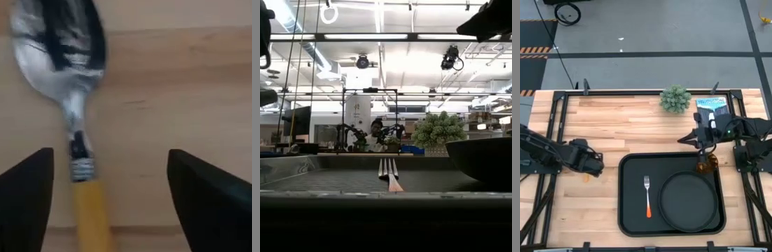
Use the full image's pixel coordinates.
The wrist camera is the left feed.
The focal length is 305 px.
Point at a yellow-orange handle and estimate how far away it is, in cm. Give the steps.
Position in the image: (93, 227)
Edge pixels: (78, 231), (109, 228)
Apparent span = sqrt((109 - 78)^2 + (231 - 228)^2) = 31 px
Actual span ≈ 1.5 cm
Distance from the camera = focal length * actual span / apparent span = 305 * 1.5 / 31 = 14.8 cm
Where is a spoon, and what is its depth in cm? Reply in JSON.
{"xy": [62, 34], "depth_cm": 14.4}
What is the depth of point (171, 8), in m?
0.15
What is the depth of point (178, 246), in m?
0.15
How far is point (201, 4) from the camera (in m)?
0.15
